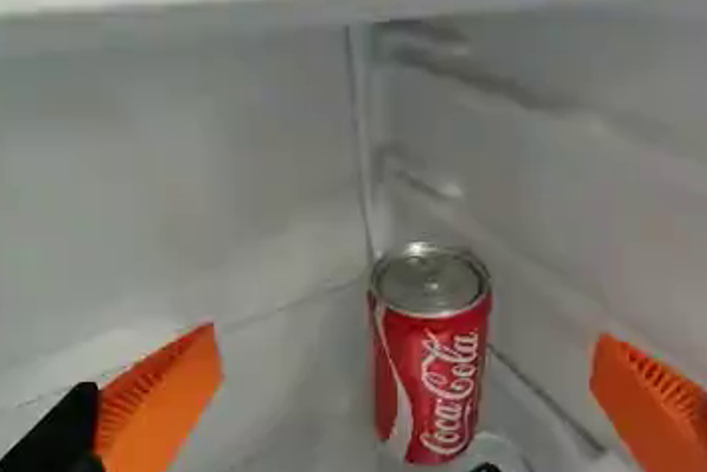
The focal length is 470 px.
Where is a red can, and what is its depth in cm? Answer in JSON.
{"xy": [430, 361], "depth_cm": 20.6}
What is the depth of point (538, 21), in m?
0.209
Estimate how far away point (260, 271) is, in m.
0.344
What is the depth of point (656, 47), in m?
0.168
